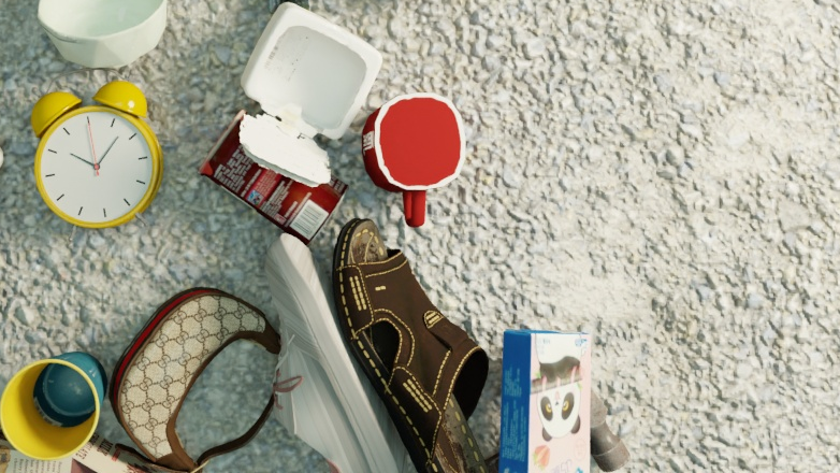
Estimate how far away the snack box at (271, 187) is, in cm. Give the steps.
Opposite edges: (217, 141), (328, 217)
Real size ≈ 12.2 cm
Size in pixels = √((328 - 217)² + (217 - 141)²) = 135 px
Focal length ≈ 990 px
Distance from the camera = focal length × real size / size in pixels = 990 × 12.2 / 135 = 89.5 cm
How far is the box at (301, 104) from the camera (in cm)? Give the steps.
Opposite edges: (334, 23), (267, 168)
Real size ≈ 14.0 cm
Size in pixels = √((334 - 267)² + (168 - 23)²) = 160 px
Distance from the camera = focal length × real size / size in pixels = 990 × 14.0 / 160 = 86.6 cm
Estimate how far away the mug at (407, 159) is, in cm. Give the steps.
Opposite edges: (413, 93), (413, 227)
Real size ≈ 12.0 cm
Size in pixels = 227 - 93 = 134 px
Distance from the camera = focal length × real size / size in pixels = 990 × 12.0 / 134 = 88.7 cm
